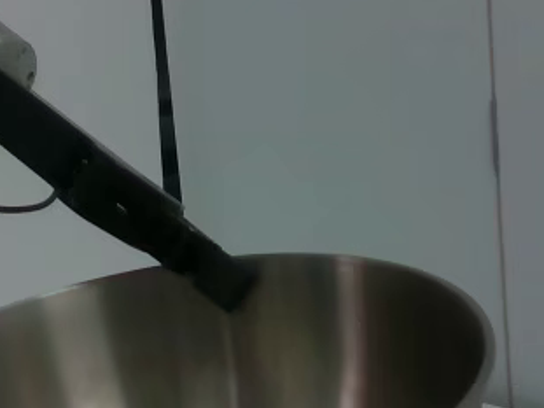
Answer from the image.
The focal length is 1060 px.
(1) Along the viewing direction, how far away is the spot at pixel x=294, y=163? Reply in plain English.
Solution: Its depth is about 867 mm.
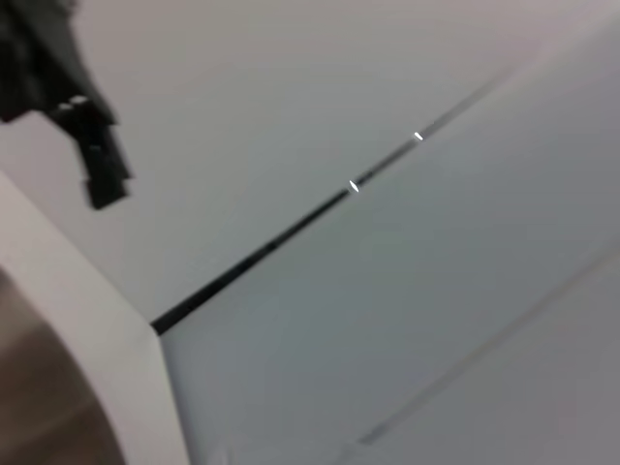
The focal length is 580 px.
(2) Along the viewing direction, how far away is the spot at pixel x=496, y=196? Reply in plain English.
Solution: Its depth is about 741 mm.
